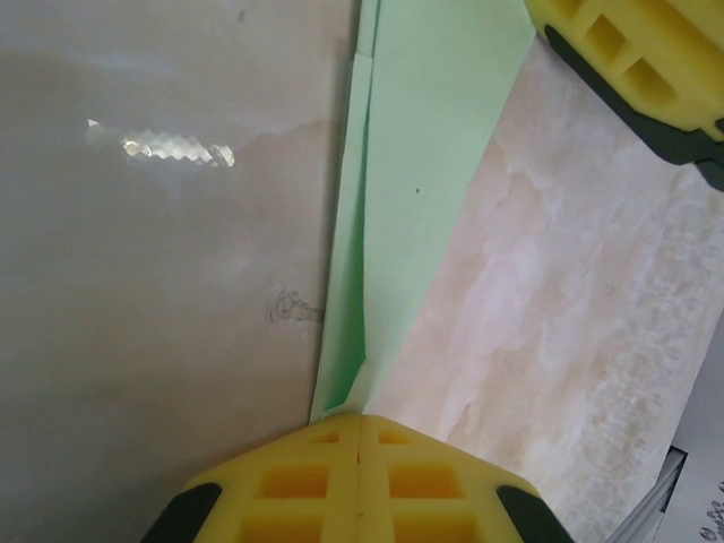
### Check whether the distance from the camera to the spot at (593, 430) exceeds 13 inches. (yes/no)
No.

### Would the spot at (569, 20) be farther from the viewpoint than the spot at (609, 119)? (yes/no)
No.

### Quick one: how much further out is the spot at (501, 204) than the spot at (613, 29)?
I'd say 1.1 inches.

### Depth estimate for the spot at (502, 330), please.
It's roughly 4.9 inches from the lens.

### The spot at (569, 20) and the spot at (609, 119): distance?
roughly 2.3 inches

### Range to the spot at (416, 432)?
Close to 3.2 inches.

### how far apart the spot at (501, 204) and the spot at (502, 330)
My estimate is 1.5 inches.

